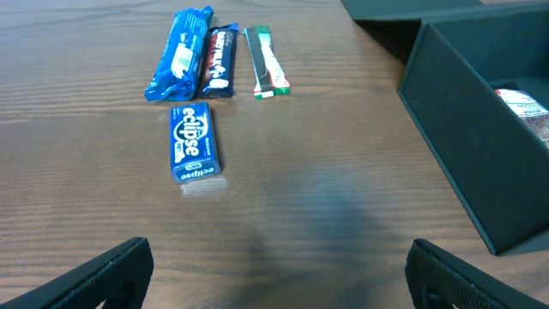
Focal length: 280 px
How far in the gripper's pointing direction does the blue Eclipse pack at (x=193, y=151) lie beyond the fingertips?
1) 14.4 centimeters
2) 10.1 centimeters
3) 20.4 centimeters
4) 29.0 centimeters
1)
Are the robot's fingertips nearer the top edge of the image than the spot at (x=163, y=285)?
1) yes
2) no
1)
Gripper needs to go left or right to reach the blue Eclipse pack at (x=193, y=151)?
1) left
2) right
1)
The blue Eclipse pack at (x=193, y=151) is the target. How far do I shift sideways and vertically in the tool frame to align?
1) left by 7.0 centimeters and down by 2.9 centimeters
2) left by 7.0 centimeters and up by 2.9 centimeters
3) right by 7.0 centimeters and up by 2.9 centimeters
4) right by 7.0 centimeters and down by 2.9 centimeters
1)
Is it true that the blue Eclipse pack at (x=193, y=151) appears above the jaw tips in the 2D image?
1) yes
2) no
1)
